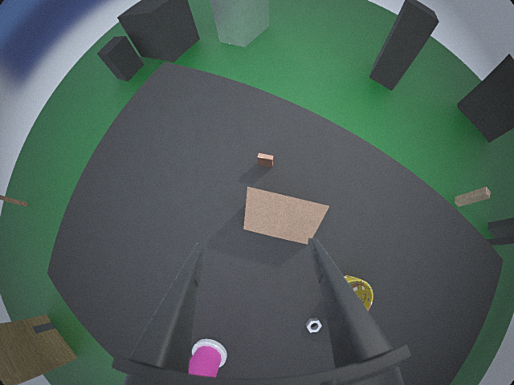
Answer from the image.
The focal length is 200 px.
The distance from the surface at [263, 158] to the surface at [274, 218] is 0.138 metres.
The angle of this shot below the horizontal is 77°.
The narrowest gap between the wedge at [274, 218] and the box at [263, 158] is 0.086 metres.
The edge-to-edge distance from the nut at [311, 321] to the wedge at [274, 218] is 0.190 metres.
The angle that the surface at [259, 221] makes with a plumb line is 34°.
